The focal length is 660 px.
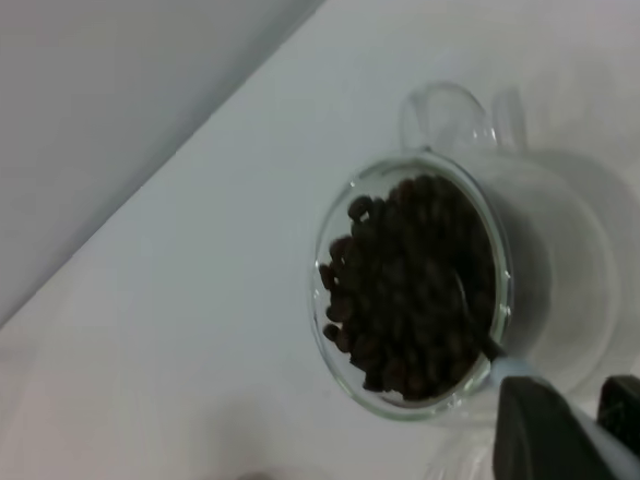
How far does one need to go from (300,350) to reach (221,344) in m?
0.09

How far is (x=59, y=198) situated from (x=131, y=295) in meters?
0.10

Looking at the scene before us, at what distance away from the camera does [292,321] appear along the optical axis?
1.233 ft

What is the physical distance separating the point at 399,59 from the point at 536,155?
0.10 m

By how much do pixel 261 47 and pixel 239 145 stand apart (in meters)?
0.06

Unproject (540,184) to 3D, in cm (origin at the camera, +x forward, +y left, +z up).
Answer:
(25.7, -8.4, 2.1)

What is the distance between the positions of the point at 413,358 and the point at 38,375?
0.62 m

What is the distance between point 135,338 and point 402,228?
0.37m

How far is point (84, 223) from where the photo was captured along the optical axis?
24.00 inches

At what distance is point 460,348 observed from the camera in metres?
0.20

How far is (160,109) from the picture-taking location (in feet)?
1.54

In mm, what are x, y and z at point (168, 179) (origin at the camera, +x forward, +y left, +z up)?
(507, 116, 46)

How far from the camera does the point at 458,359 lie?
20.1 centimetres

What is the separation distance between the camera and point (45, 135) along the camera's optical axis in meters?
0.47

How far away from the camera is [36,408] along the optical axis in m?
0.72

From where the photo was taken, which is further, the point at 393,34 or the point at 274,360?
the point at 274,360

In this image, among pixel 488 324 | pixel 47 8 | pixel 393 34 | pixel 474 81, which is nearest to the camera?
pixel 488 324

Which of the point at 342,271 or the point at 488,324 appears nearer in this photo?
the point at 488,324

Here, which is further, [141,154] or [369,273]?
[141,154]

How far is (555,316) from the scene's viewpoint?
9.82 inches

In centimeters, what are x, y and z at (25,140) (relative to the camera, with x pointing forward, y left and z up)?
(47.1, 20.8, 7.1)

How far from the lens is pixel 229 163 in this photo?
43.9 centimetres

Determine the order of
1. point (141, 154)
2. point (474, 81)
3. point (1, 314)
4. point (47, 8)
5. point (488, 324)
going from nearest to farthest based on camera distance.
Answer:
point (488, 324) < point (474, 81) < point (47, 8) < point (141, 154) < point (1, 314)
